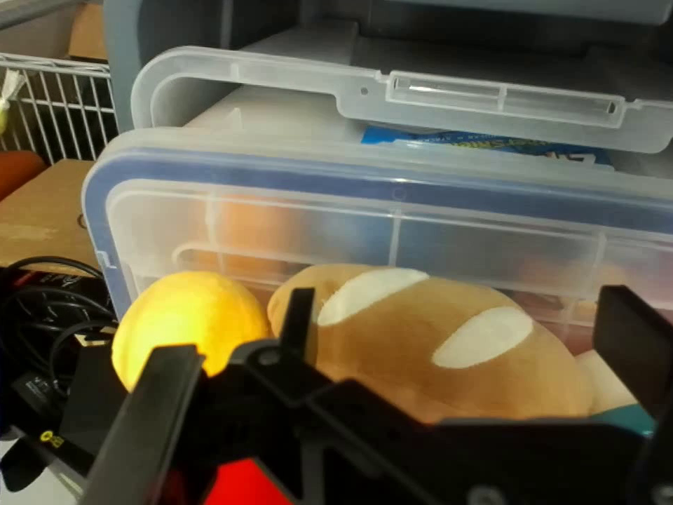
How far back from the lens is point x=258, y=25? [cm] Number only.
41.0
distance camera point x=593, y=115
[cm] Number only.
24.2
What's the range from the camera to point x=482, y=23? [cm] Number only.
44.9
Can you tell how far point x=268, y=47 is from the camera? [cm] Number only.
34.9
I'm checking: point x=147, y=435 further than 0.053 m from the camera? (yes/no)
yes
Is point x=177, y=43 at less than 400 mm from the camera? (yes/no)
yes
